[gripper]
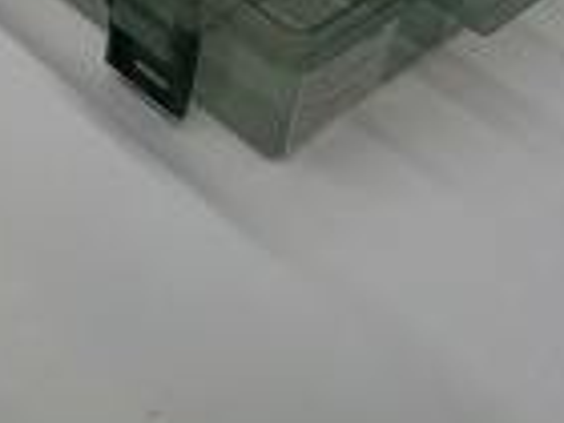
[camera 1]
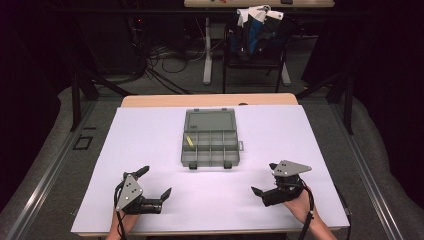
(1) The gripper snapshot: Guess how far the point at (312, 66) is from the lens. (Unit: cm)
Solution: About 19.4 cm from the camera.
